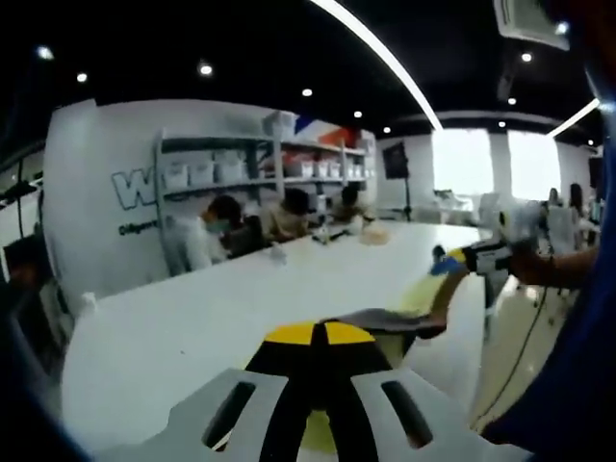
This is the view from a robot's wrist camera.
how far away is point (141, 258) from the camera in this shot
I need it in centimeters.

Approx. 184.5 cm

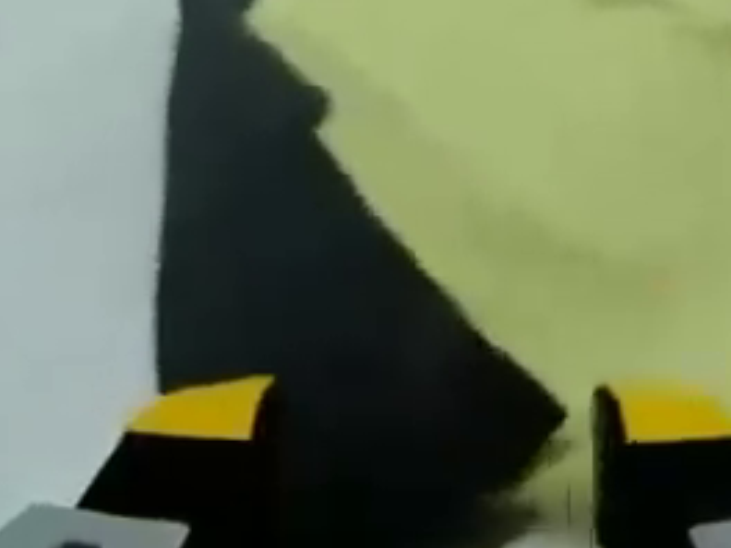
how far away is point (613, 137) from the camera in this shot
I need it in centimeters.

Approx. 20.2 cm

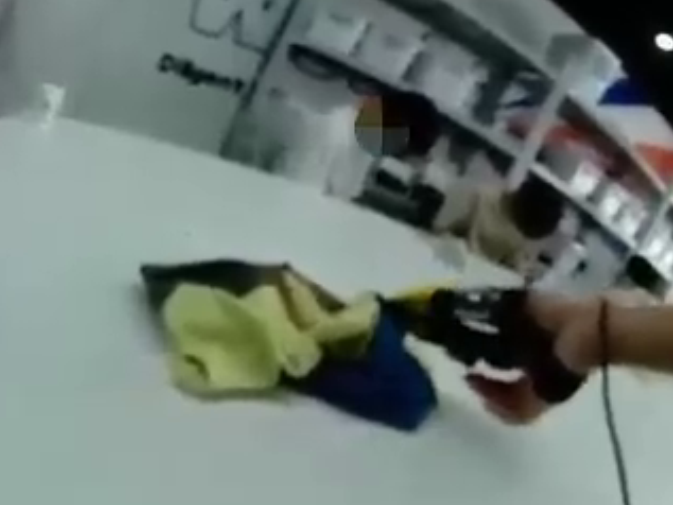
how far away is point (567, 7) from the camera in this shot
I need it in centimeters.

Approx. 280.5 cm

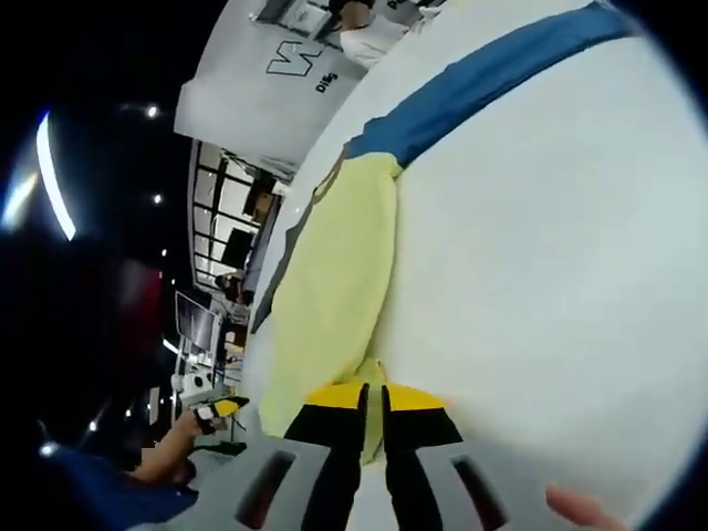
how far away is point (378, 127) from the camera in this shot
I need it in centimeters.

Approx. 26.8 cm

